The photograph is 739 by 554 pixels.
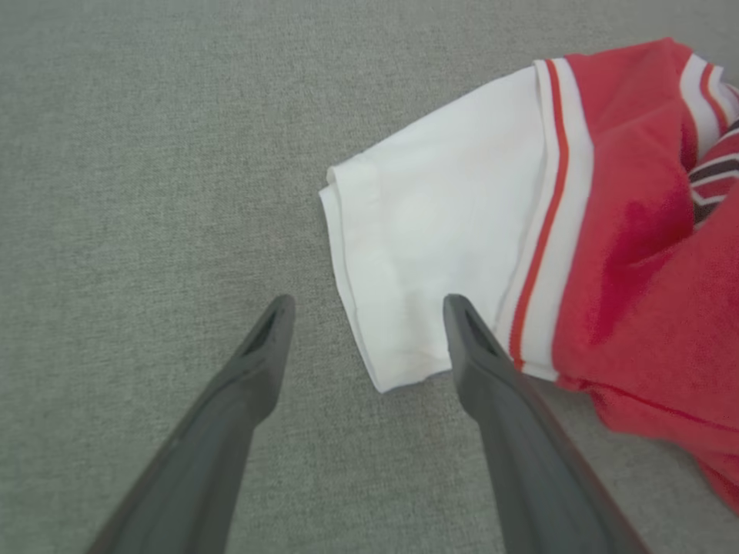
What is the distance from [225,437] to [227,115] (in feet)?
0.416

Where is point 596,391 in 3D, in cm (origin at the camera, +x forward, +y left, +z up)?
(10.2, -6.1, -3.1)

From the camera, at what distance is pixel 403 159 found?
14.1cm

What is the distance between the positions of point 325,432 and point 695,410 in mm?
95

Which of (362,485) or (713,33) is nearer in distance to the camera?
(362,485)

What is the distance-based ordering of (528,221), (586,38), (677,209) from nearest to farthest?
(677,209) → (528,221) → (586,38)

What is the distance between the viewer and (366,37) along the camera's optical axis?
0.163 m

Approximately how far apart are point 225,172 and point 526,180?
11.3 cm

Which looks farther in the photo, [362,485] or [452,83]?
[452,83]

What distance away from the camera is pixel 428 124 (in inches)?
5.77

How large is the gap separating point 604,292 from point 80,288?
0.166m

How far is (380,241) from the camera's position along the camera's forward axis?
0.430 feet

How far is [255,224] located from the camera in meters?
0.133

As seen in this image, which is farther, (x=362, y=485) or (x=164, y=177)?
(x=164, y=177)

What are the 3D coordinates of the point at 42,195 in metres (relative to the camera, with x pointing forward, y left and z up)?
(0.134, 0.123, 0.031)

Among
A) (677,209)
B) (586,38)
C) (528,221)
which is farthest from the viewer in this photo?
(586,38)

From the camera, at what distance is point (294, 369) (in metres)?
0.119

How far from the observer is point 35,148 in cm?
14.1

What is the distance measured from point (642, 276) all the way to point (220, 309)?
5.00 inches

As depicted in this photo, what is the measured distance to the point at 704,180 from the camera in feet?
0.404

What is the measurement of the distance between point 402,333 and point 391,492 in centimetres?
4.7

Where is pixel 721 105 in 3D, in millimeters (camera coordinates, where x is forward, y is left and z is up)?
(144, -142, 69)

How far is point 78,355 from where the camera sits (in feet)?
0.390
